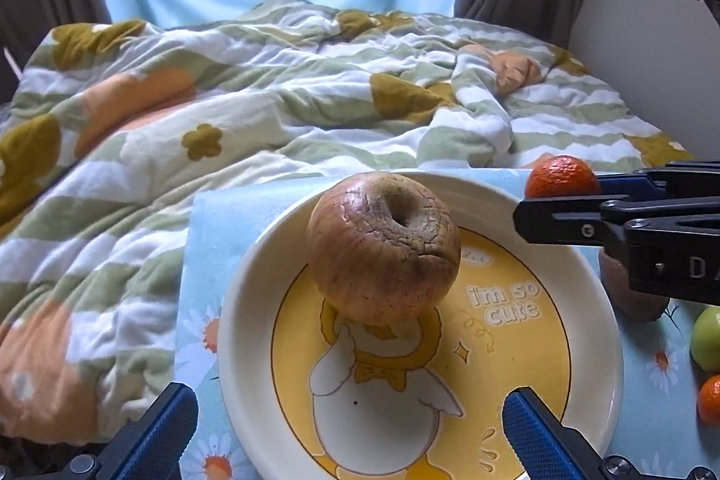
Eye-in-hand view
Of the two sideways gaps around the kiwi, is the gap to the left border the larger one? yes
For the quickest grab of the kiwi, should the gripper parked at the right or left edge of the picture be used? right
